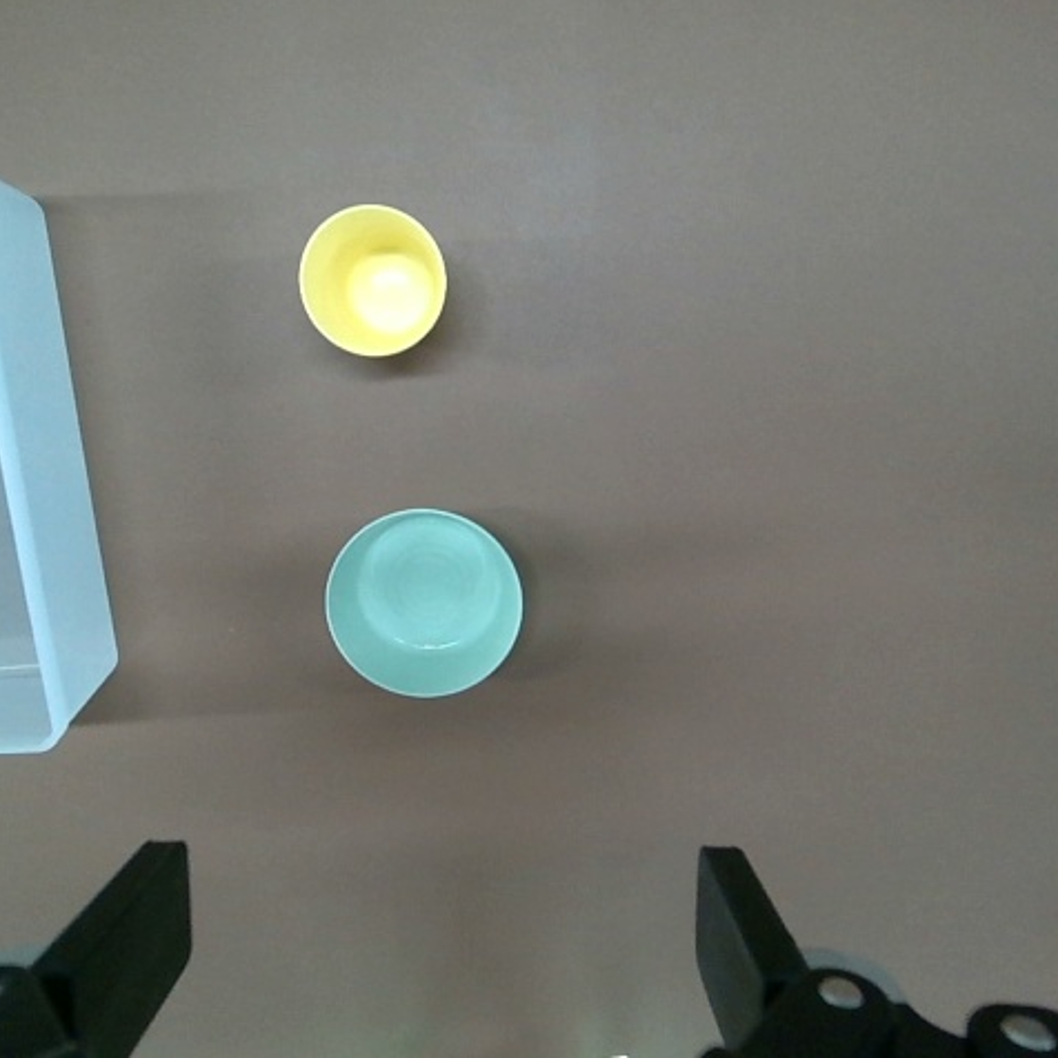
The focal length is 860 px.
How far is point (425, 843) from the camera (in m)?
0.614
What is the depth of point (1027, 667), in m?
0.591
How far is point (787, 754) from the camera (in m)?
0.602
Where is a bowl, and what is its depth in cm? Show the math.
Location: (425, 603)
Edges: (325, 603), (523, 603)
Size in pixels = 523 - 325 = 198 px
Real size ~ 12.8 cm
Distance from the camera = focal length * real size / size in pixels = 860 * 12.8 / 198 = 55.6 cm
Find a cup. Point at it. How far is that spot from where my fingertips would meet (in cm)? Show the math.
Where the fingertips would meet: at (448, 859), depth ~ 16.4 cm
Cup: at (374, 283), depth ~ 52.6 cm
Forward = object depth - fingertip depth = 52.6 - 16.4 = 36.2 cm
Right of the fingertips ~ -6.8 cm
Down from the fingertips ~ -21.5 cm
Distance = sqrt(forward**2 + right**2 + down**2) = sqrt(36.2**2 + (-6.8)**2 + (-21.5)**2) = 42.6 cm
